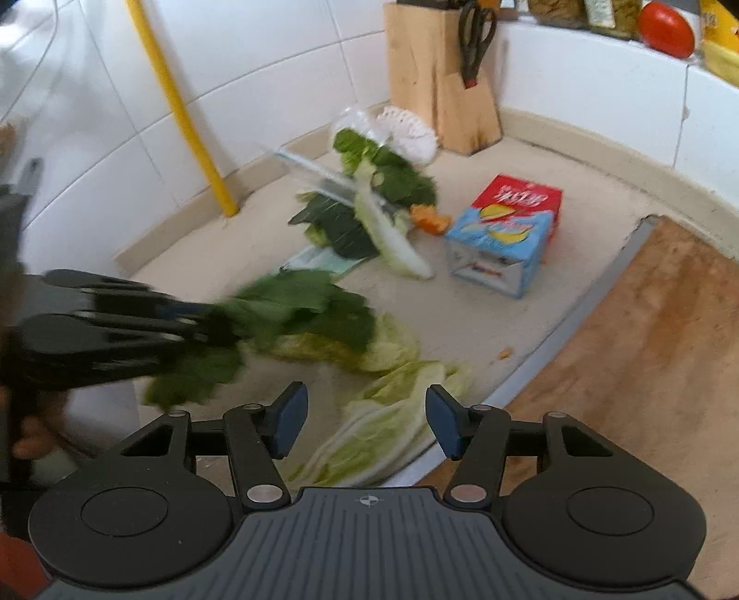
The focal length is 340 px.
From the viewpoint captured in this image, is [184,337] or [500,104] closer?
[184,337]

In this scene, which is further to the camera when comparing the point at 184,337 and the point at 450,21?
the point at 450,21

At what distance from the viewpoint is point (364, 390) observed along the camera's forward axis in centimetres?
21.4

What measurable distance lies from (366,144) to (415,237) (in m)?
0.10

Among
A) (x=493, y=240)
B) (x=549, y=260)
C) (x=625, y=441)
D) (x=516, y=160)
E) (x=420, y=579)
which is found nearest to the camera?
(x=420, y=579)

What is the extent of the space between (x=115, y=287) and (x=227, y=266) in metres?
0.17

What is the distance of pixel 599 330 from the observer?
17.7cm

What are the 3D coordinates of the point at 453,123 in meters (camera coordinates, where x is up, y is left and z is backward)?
(0.233, -0.103, -0.372)

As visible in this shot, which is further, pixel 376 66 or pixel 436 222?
pixel 376 66

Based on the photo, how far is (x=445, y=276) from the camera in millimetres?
268

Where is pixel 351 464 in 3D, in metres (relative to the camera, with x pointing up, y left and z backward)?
(-0.083, 0.010, -0.174)

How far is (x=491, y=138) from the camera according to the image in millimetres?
397

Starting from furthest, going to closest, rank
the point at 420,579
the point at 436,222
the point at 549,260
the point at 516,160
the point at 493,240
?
the point at 516,160 → the point at 436,222 → the point at 549,260 → the point at 493,240 → the point at 420,579

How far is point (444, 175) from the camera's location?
1.223 feet

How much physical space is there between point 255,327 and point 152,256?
357 mm

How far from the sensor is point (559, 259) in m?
0.25

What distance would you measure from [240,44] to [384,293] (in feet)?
1.30

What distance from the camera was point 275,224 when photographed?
0.39 metres

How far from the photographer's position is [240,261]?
1.164 feet

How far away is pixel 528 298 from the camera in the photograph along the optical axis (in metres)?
0.23

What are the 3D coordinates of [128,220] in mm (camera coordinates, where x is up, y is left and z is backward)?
(128, 341, -389)

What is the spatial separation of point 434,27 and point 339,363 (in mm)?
367

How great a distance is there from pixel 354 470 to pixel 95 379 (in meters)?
0.14
